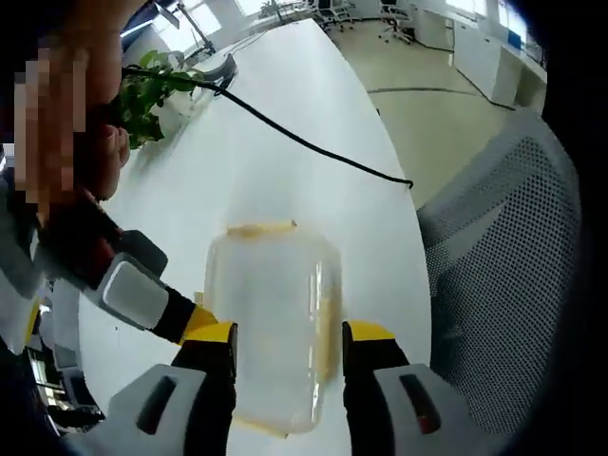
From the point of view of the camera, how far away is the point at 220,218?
282 millimetres

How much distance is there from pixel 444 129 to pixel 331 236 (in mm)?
1648

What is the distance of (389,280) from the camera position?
18.8 centimetres

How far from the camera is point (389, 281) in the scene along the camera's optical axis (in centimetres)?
18.7

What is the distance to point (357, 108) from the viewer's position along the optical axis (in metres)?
0.293

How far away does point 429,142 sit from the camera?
3.754 feet

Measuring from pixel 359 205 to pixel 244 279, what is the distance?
0.164 meters

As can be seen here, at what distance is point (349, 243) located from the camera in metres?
0.214

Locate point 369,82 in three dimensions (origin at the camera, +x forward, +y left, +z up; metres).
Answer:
(1.549, -0.700, 1.498)

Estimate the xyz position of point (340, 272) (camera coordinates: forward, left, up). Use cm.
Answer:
(20.6, -4.2, -4.4)

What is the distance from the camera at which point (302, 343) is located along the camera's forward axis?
0.187 metres

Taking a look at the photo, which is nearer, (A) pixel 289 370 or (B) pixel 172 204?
(A) pixel 289 370

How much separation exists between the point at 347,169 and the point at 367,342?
21.7 cm

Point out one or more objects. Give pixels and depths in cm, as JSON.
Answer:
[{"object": "white table", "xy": [285, 180], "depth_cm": 27.2}]

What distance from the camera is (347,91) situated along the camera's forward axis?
1.049ft

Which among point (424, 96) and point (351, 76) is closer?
point (351, 76)

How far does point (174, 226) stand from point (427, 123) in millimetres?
1738

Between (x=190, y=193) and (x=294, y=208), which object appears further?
(x=190, y=193)
